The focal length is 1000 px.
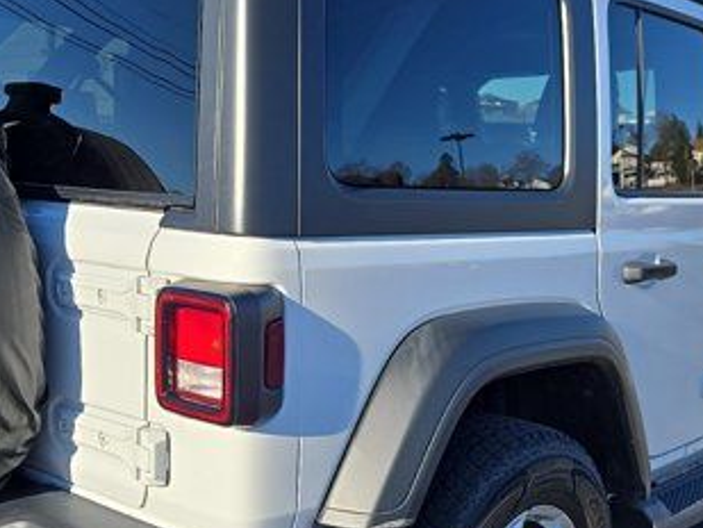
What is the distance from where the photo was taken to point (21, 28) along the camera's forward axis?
2.54 metres

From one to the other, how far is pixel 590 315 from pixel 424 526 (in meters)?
0.76

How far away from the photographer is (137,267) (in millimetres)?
2055

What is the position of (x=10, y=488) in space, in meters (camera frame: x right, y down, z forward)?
(-0.80, 0.53, 2.32)

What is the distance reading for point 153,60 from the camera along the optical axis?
218 centimetres

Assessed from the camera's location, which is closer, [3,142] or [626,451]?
[3,142]

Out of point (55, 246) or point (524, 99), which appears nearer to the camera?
point (55, 246)

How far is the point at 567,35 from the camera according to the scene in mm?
2736

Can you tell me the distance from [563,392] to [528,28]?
3.26ft

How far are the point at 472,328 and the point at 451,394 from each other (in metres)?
0.18

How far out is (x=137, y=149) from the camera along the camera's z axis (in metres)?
2.19

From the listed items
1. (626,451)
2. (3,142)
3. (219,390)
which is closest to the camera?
(219,390)

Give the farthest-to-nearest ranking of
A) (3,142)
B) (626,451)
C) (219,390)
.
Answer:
(626,451), (3,142), (219,390)

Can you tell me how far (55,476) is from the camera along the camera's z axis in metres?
2.29

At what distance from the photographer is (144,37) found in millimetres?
2209

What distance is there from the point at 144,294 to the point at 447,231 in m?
0.70

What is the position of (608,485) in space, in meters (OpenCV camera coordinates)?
(0.76, 0.65, 2.89)

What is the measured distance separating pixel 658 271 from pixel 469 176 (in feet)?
2.72

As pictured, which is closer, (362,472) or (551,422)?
(362,472)

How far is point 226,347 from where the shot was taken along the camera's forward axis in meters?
1.85

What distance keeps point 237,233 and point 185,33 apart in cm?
47

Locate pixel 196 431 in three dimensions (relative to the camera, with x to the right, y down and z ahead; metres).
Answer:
(-0.31, 0.33, 1.98)

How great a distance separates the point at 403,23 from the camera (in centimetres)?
232
